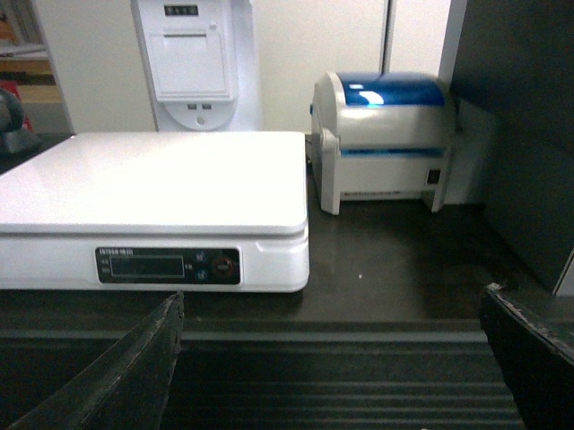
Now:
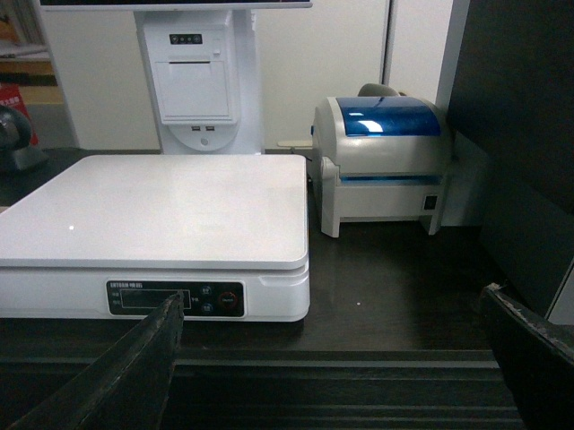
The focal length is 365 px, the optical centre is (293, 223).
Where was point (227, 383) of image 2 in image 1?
[222, 358]
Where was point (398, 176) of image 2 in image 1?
[400, 149]
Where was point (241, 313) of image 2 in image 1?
[237, 282]
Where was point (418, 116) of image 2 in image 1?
[420, 88]
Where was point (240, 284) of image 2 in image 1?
[236, 250]
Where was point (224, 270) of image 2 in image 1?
[219, 236]
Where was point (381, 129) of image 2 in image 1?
[382, 100]
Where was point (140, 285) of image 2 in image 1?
[130, 251]
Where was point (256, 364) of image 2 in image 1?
[253, 336]
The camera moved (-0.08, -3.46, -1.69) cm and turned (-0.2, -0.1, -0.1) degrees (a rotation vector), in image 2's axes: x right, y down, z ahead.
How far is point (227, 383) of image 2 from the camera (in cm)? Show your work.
In image 1: (222, 358)
Lens distortion: small
With the camera's turn undone = (222, 358) rotated by (0.2, 0.1, 0.1) degrees = (223, 356)
Shift in y = 356 - 383 = -27 px
Pixels from centre = 356 - 223 = 133 px
Depth = (focal length * move down - pixels from centre * move ahead) / shift = (365 * (-3.46) - 133 * (-1.69)) / (-27) = (-1262.9 - (-224.77)) / (-27) = -1038.13 / (-27) = 38.4 cm
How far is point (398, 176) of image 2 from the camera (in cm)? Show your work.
In image 1: (400, 149)
Lens distortion: small
With the camera's turn undone = (400, 149) rotated by (0.2, 0.1, 0.1) degrees = (401, 148)
Shift in y = 148 - 176 = -28 px
Pixels from centre = 148 - 223 = -75 px
Depth = (focal length * move down - pixels from centre * move ahead) / shift = (365 * (-3.46) - (-75) * (-1.69)) / (-28) = (-1262.9 - 126.75) / (-28) = -1389.65 / (-28) = 49.6 cm
